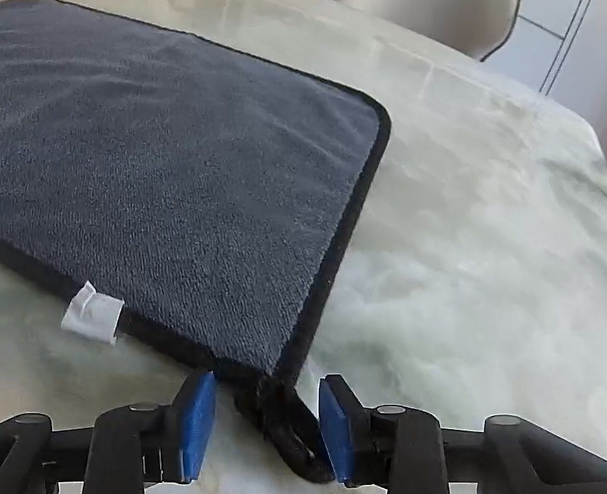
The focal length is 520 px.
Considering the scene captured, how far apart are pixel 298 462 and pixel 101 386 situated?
68 millimetres

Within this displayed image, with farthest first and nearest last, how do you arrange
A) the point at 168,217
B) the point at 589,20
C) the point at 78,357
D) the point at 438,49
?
the point at 589,20 → the point at 438,49 → the point at 168,217 → the point at 78,357

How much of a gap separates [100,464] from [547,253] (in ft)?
0.97

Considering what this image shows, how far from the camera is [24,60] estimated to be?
0.30 m

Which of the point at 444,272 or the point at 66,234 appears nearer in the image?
the point at 66,234

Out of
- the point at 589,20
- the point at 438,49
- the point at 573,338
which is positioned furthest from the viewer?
the point at 589,20

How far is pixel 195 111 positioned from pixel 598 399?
10.65 inches

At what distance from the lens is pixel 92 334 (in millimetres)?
168

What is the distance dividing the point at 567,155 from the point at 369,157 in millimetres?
273

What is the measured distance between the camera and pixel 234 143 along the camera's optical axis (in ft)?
0.92

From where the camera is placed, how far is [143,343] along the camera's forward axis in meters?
0.17

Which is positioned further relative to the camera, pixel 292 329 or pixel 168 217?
pixel 168 217

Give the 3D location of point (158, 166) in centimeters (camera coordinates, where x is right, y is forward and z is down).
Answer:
(-7.1, 24.6, -4.0)

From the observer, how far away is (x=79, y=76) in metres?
0.30

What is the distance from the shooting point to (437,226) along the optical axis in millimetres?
286

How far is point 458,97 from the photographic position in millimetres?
486

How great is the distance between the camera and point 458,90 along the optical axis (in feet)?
1.64

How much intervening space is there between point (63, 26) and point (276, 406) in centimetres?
35.6

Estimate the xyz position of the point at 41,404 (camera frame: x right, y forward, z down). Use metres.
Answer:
(-0.082, 0.144, 0.049)

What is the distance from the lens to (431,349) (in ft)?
0.69

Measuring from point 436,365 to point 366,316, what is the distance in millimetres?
36

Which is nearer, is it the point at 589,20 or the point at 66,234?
the point at 66,234

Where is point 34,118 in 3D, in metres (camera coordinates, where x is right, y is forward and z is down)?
(-0.144, 0.250, -0.071)
